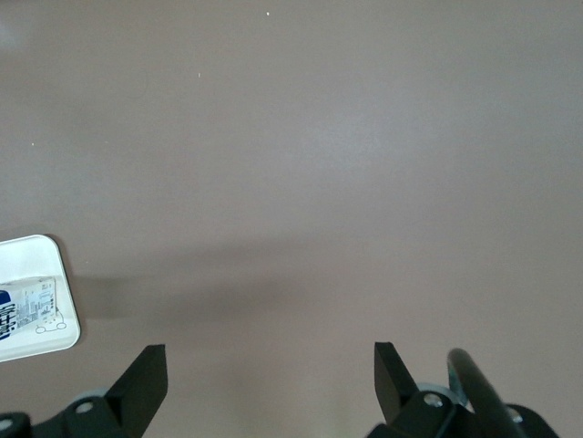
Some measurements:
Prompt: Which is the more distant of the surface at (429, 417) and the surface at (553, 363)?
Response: The surface at (553, 363)

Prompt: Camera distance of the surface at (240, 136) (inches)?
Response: About 24.4 inches

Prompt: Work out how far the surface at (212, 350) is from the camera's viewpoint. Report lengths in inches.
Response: About 26.1 inches

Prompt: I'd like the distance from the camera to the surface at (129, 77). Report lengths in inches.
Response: About 24.1 inches

